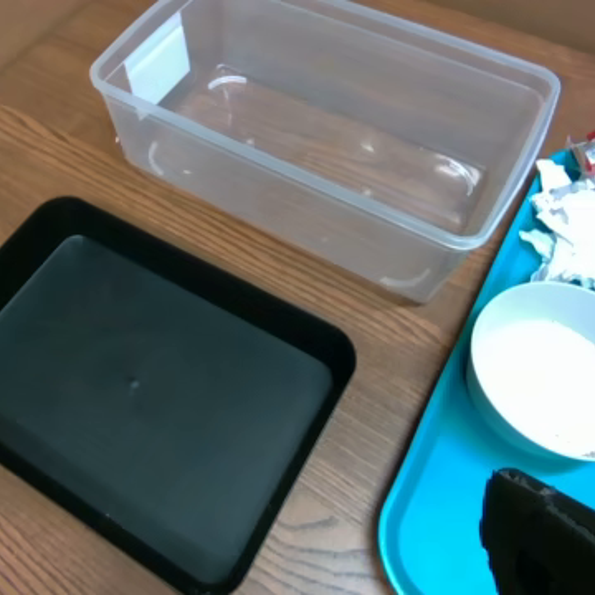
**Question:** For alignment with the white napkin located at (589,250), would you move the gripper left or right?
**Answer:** right

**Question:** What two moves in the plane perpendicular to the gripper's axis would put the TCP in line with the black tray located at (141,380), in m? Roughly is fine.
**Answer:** left: 0.06 and down: 0.15

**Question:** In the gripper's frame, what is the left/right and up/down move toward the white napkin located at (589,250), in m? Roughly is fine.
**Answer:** right: 0.26 and down: 0.07

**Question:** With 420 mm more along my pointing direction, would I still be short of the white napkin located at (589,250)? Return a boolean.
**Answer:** false

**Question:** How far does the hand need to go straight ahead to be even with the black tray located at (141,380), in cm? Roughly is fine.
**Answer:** 25

